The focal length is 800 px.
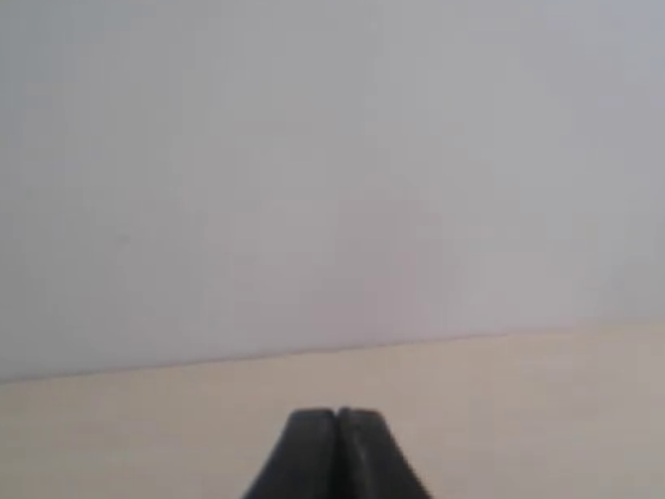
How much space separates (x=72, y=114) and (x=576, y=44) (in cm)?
44.3

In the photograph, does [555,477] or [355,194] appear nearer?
[555,477]

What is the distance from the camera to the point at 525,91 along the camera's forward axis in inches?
28.89

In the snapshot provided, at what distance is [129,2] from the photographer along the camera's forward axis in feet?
1.904

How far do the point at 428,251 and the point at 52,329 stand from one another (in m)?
0.350

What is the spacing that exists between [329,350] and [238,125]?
25.1 centimetres

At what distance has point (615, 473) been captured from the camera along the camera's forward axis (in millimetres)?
644

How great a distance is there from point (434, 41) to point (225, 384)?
1.137 feet

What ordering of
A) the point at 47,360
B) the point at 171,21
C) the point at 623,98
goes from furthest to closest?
1. the point at 623,98
2. the point at 47,360
3. the point at 171,21

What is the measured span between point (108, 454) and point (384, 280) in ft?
1.015

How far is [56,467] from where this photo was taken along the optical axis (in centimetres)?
57.1

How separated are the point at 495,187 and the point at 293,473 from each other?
2.294ft

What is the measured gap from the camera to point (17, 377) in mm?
669

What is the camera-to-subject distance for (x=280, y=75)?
649 mm

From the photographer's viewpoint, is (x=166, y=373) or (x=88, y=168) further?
(x=166, y=373)

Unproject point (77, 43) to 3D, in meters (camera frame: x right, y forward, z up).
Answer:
(-0.183, 0.578, 0.148)

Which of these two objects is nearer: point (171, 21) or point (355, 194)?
point (171, 21)

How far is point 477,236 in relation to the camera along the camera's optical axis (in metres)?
0.788

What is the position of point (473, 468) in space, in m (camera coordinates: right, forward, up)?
(0.111, 0.627, -0.172)

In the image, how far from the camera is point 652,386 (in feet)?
2.587

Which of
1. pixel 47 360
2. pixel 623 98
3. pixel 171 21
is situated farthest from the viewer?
pixel 623 98

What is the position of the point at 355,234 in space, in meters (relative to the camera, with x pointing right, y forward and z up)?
(0.021, 0.743, 0.014)

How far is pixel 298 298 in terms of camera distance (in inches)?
29.64
